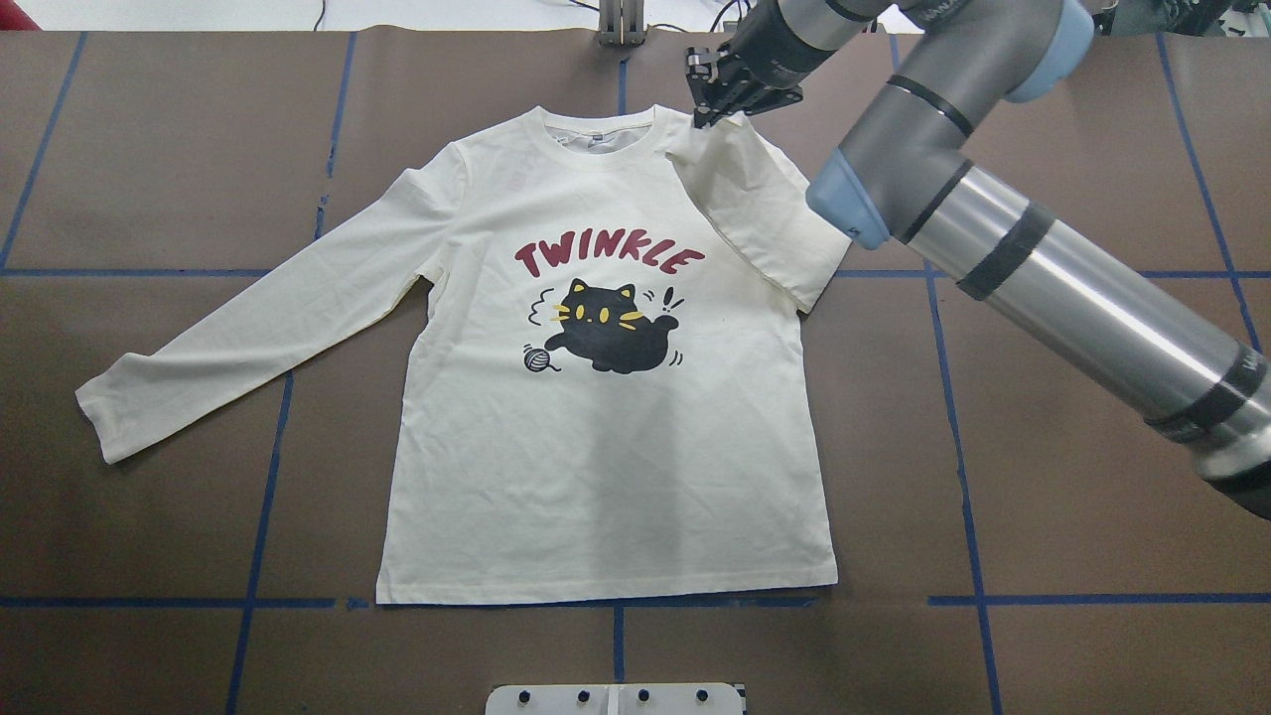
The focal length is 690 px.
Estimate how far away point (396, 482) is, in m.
0.797
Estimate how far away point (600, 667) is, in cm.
73.4
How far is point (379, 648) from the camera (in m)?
0.735
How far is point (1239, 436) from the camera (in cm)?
45.4
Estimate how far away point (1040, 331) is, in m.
0.499
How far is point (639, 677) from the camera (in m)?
0.727
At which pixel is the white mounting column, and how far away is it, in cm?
(673, 698), 70.9 cm
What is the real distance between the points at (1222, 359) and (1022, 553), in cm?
40.0
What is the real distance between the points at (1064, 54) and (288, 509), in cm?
85.0
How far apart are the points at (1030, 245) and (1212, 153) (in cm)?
76.6
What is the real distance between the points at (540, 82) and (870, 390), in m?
0.633
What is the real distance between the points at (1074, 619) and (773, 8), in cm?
70.6
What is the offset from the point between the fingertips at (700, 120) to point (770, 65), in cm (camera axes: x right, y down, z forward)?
4.4, 0.4, -14.8
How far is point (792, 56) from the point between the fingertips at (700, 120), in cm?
17.5
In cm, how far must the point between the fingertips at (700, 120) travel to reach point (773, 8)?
18.6
